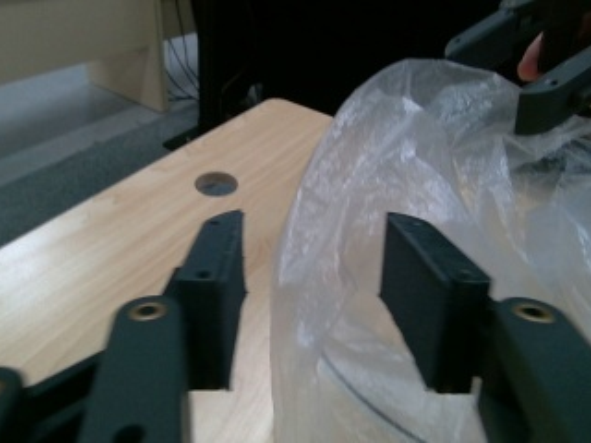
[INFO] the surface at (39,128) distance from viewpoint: 1.696 metres
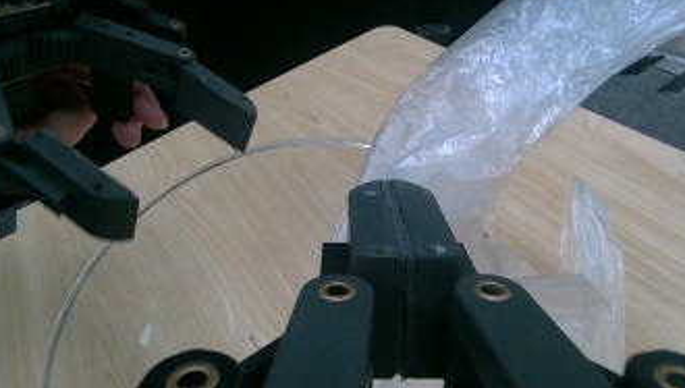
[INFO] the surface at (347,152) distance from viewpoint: 0.453 metres
